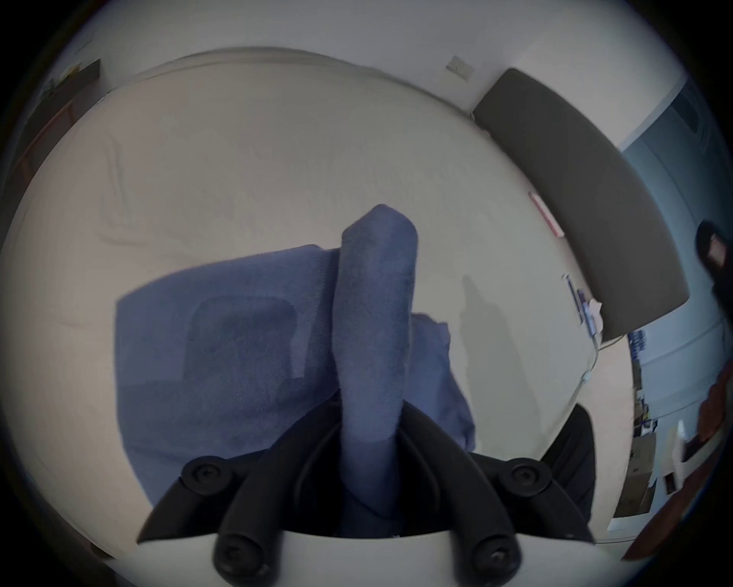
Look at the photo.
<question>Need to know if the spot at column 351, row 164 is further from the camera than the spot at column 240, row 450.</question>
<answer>Yes</answer>
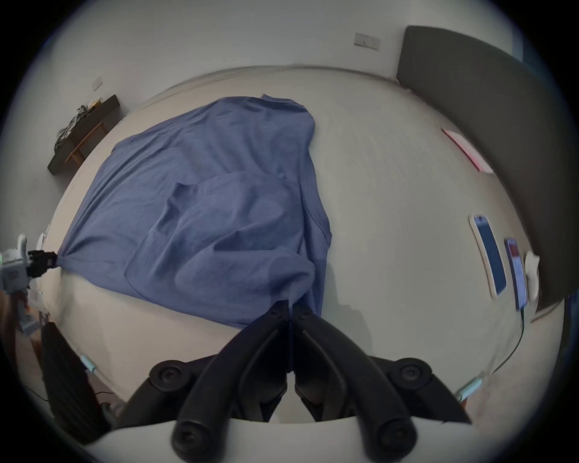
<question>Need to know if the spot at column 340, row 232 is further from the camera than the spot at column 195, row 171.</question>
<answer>No</answer>
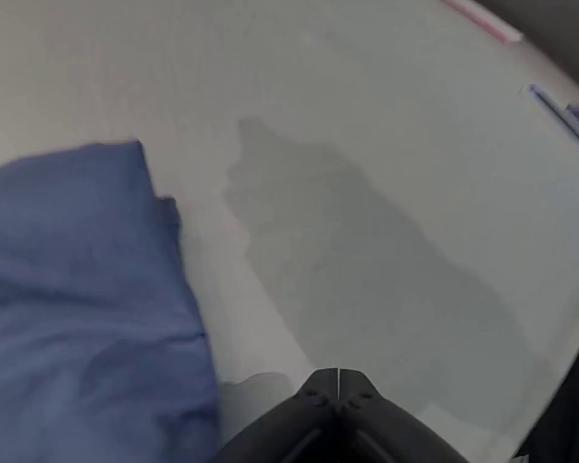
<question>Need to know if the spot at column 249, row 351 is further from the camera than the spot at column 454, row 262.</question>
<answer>No</answer>
